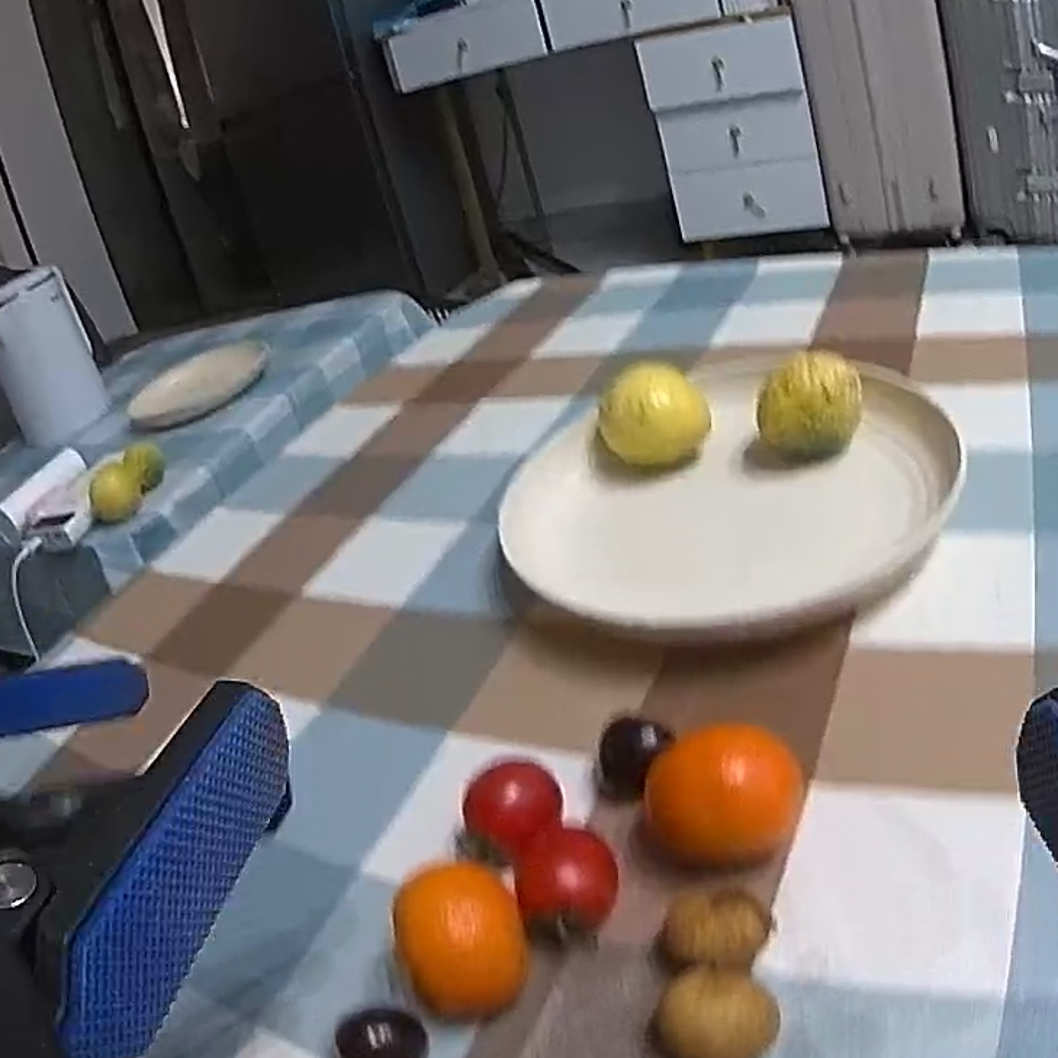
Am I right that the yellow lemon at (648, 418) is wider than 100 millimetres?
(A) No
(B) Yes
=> A
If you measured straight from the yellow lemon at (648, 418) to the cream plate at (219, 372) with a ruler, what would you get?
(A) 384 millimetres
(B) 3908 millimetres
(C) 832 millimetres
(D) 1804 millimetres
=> C
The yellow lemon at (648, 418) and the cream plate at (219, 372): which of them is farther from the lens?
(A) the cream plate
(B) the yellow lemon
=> A
